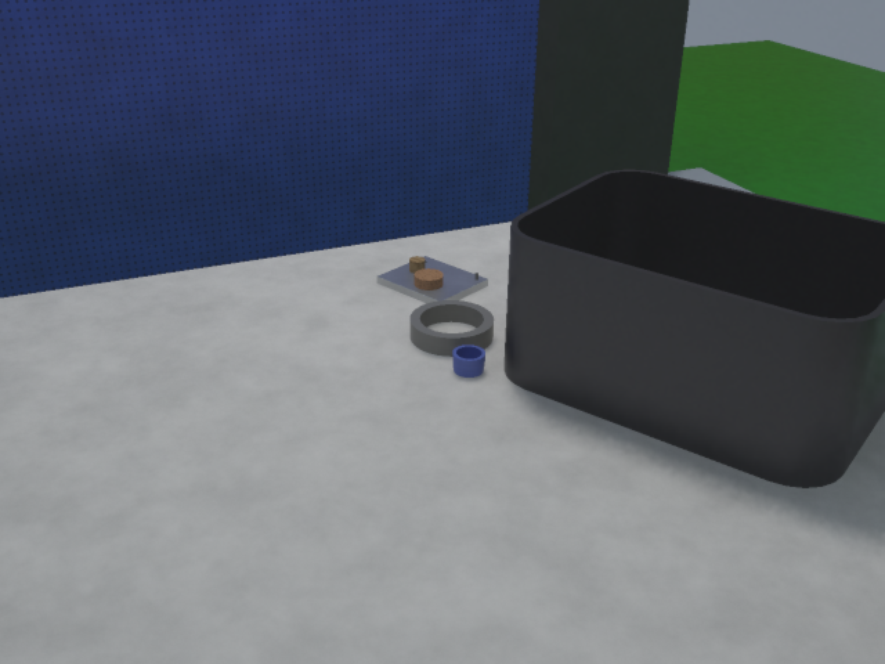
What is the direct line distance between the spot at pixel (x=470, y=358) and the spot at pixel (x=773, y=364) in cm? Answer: 35
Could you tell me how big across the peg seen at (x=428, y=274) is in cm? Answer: 4
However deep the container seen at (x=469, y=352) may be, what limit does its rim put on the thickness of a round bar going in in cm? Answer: 3
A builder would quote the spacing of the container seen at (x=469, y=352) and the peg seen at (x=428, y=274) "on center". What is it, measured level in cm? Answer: 21
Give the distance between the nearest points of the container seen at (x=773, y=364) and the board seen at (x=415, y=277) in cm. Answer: 13
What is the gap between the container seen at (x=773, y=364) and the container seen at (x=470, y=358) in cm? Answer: 2
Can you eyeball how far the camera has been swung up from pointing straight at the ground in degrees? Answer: 62
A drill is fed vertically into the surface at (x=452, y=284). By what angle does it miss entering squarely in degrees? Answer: 0
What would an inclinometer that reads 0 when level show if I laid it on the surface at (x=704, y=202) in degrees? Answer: 90
